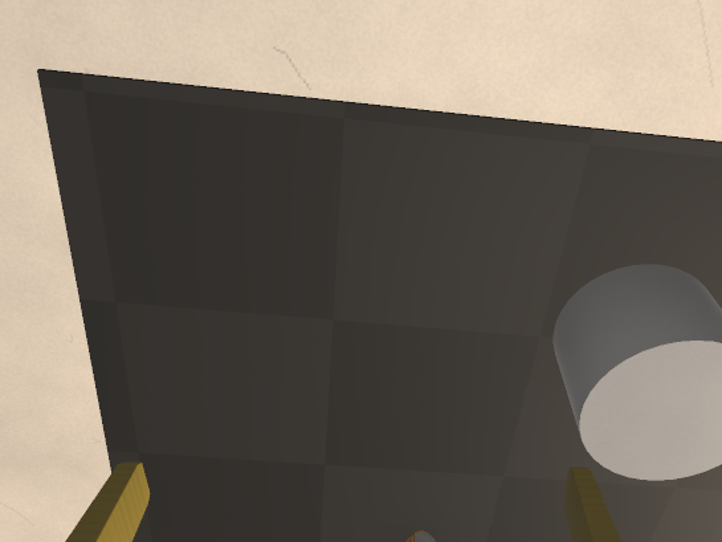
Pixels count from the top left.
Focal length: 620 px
Q1. How much more forward travel do the fingers need to be level with the cylinder at pixel (659, 374)? (in m) Digits only.
A1. 0.019

Q2. Gripper pointing at the cylinder at pixel (659, 374) with under 0.03 m of offset from its axis? True or false?
A2. false

Q3. Operator question: how far should I jog the arm left/right and up/down to center on the point at (396, 131)? (in m) Digits only. Count left and down as positive.
A3. -0.007, -0.054

Q4. Approach-axis distance from fingertips to the point at (396, 131), please. (in m) Digits only.
A4. 0.046

